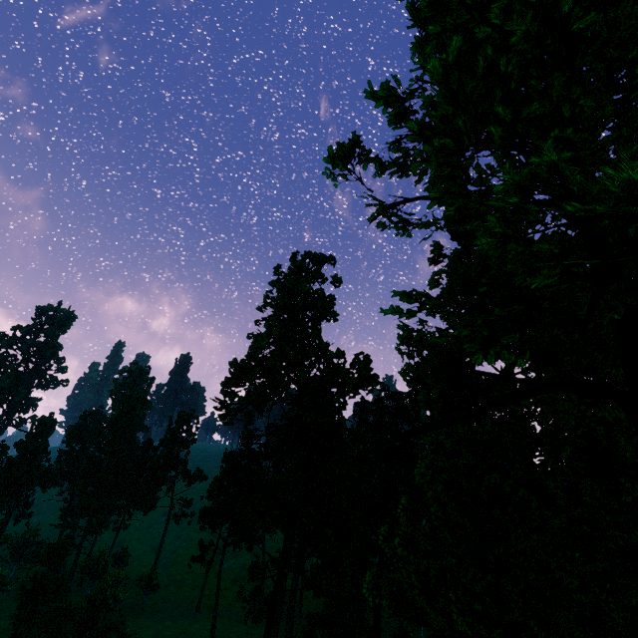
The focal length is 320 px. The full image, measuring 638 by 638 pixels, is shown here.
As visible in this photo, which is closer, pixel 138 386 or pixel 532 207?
pixel 532 207

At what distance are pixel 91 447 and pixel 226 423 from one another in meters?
43.2

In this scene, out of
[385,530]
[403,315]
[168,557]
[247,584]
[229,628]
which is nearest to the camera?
[403,315]

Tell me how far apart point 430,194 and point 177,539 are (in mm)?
93638

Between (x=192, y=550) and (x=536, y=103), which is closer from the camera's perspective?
(x=536, y=103)

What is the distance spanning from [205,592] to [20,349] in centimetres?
7207

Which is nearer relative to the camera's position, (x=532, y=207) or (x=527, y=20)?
(x=532, y=207)

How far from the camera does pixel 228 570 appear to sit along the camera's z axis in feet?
210

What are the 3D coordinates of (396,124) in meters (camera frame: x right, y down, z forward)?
(2.60, -6.55, 10.72)

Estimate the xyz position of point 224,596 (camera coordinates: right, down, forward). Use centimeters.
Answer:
(-1673, 4931, 5666)

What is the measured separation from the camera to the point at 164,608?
50.5m

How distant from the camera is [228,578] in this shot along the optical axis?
61.7m

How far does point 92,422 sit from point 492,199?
8208 centimetres

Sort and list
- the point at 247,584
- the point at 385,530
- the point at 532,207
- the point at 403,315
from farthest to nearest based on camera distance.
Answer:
the point at 247,584, the point at 385,530, the point at 403,315, the point at 532,207

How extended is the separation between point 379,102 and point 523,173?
27.5 ft

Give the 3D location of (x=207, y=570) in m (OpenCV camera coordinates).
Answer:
(-14.58, 33.02, 41.84)

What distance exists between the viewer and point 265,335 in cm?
3969

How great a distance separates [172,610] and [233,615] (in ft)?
31.2

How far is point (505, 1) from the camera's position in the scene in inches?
280

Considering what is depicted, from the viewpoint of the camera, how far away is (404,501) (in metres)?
11.3

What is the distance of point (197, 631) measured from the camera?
44562mm

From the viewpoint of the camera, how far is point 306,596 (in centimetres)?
5975

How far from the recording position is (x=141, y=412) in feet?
254
